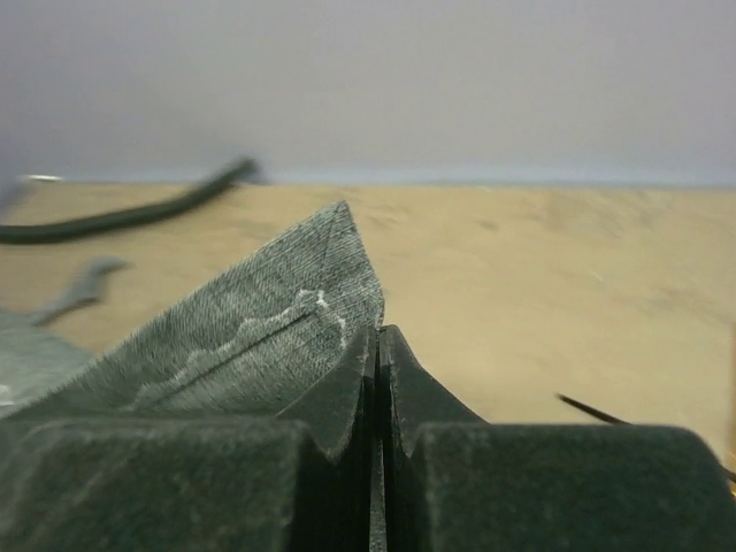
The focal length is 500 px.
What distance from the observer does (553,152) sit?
61.7 cm

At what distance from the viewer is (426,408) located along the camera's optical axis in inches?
3.31

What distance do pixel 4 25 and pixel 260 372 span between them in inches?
28.56

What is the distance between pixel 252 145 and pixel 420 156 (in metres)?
0.235

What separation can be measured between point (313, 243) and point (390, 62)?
19.14 inches

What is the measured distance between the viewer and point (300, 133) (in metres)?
0.673

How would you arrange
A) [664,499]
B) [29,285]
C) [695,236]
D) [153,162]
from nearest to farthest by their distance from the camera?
[664,499]
[695,236]
[29,285]
[153,162]

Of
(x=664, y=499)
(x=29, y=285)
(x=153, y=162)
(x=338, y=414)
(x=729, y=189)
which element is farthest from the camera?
(x=153, y=162)

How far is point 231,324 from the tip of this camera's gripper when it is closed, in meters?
0.048

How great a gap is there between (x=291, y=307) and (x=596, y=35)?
508mm

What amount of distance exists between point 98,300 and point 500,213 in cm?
49.0

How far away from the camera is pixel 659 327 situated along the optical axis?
46.3 cm

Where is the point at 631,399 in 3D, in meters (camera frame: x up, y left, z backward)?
(-0.107, -0.228, -0.420)

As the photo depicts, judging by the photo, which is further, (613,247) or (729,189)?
(729,189)

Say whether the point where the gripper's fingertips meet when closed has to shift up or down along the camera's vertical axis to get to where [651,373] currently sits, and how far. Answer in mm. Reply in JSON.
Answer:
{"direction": "down", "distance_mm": 69}

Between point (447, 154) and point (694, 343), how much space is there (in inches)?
14.07

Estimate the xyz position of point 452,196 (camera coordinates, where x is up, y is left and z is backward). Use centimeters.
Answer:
(10.1, -10.8, -63.4)

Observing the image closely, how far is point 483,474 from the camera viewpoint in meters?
0.032

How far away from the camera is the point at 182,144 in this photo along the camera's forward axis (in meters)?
0.726

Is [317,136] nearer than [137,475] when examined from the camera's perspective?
No

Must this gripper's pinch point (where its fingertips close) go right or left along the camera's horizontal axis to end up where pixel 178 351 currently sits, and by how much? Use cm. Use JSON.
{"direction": "left", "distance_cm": 6.6}

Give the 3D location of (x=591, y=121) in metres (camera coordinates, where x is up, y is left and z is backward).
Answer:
(0.181, -0.262, -0.577)

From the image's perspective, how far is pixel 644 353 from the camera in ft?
1.468

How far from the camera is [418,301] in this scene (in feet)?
1.730

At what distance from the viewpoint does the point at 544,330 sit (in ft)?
1.576

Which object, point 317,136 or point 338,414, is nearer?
point 338,414

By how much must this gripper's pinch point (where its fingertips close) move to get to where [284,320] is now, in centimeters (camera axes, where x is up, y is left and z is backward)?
(0.4, 2.9, -0.6)
